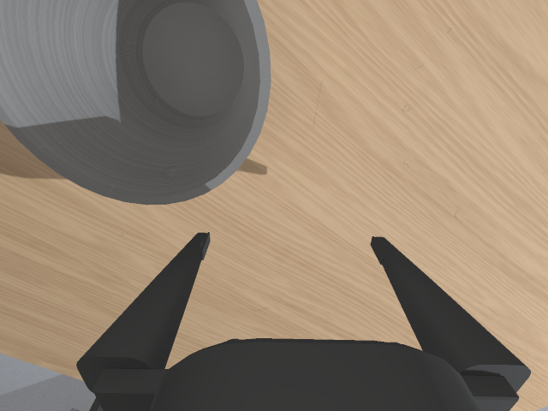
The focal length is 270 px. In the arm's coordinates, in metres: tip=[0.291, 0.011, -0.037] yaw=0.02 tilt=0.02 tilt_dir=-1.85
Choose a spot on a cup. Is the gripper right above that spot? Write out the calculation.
Cup: at (136, 91)
Going straight down, the gripper lands at: (287, 190)
Offset right in the image ≈ -0.078 m
Offset up in the image ≈ 0.061 m
Image right, in the arm's axes = (cos(yaw), sin(yaw)) = (cos(0.02), sin(0.02)) = (1.000, 0.020)
Image up, in the arm's axes = (-sin(yaw), cos(yaw)) = (-0.020, 1.000)
Move = offset right × image right + offset up × image up = -0.078 × (1.000, 0.020) + 0.061 × (-0.020, 1.000) = (-0.079, 0.059) m
Target = tip + move = (0.291, 0.011) + (-0.079, 0.059) = (0.212, 0.070) m
Distance to move = √((-0.079)² + 0.059²) = 0.099 m
Lined up (within 0.02 m)? 0.099 ≥ 0.02, so no
